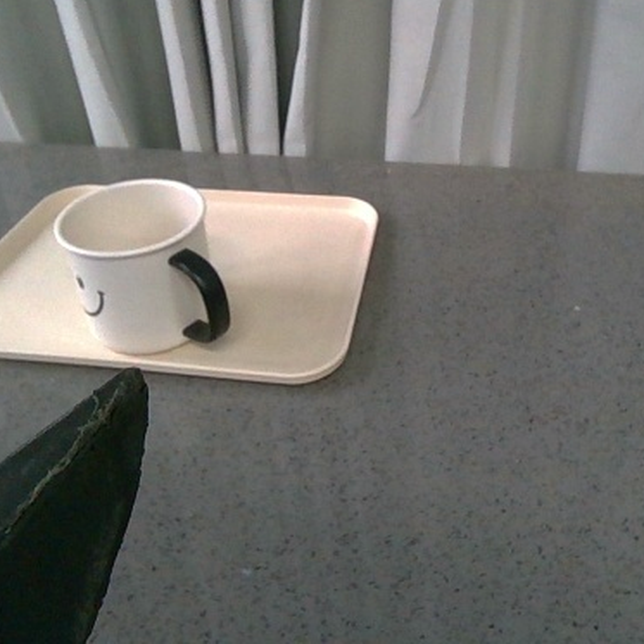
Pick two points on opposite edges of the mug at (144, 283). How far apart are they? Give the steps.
Physical span ≈ 12.0 cm
Edge pixels: (121, 184), (160, 349)
Span in the image = √((160 − 121)² + (349 − 184)²) = 170 px
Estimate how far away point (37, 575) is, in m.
0.072
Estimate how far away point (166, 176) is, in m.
0.687
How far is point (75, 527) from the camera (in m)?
0.079
